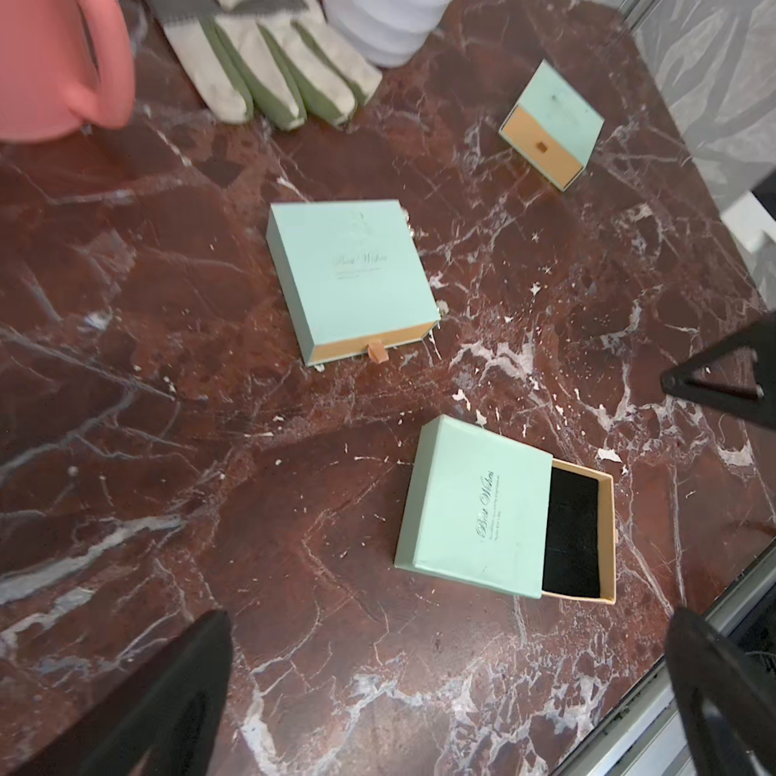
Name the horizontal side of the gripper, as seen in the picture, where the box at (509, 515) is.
right

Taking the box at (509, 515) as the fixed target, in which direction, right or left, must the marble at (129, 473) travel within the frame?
right

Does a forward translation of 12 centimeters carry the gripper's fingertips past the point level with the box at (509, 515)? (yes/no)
no

